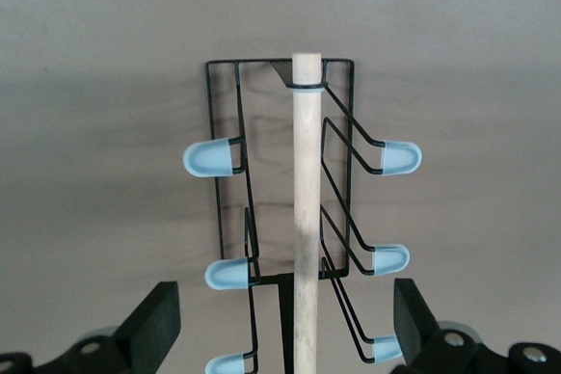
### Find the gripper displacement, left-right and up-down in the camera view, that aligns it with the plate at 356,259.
I don't see any plate in this image.

